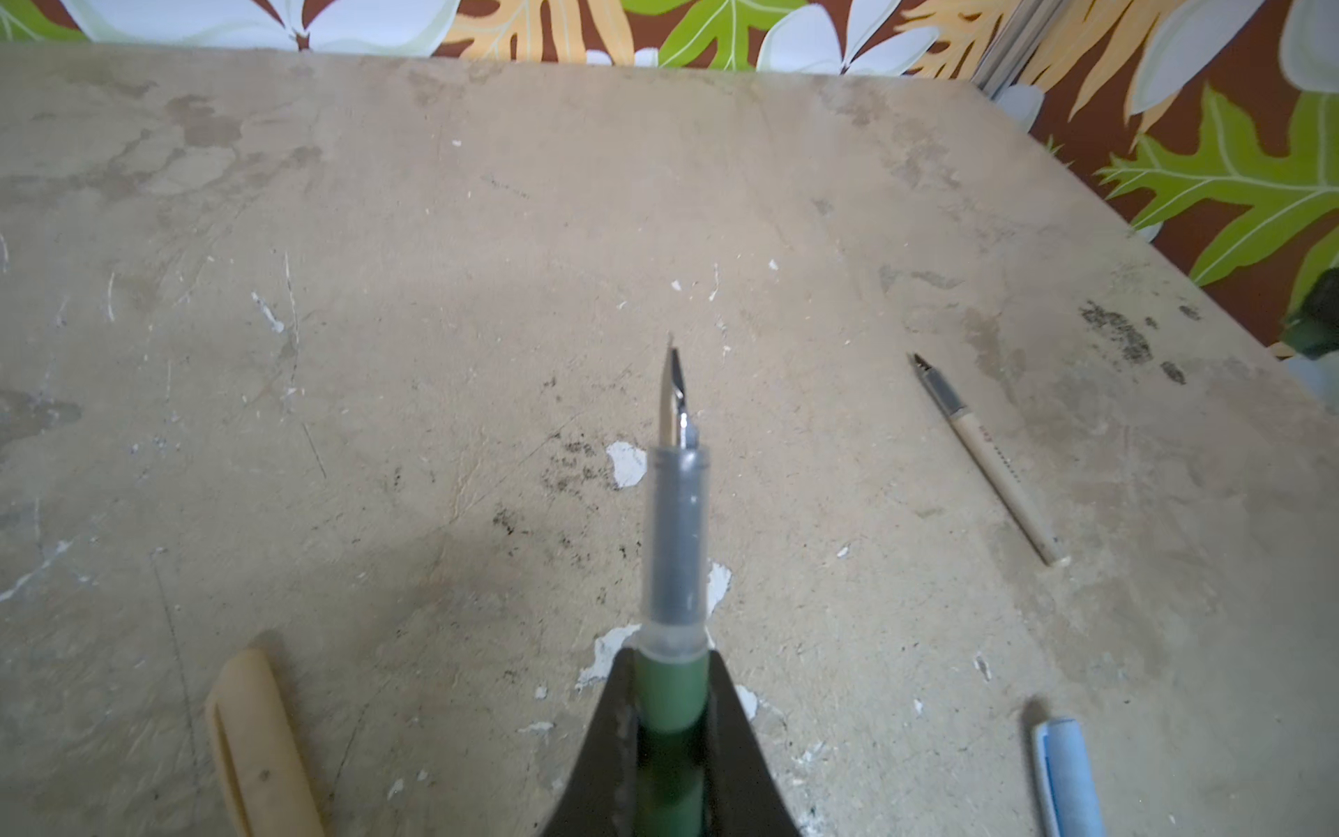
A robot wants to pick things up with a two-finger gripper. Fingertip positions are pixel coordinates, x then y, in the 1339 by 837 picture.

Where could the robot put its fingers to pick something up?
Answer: [[955, 476], [1008, 448]]

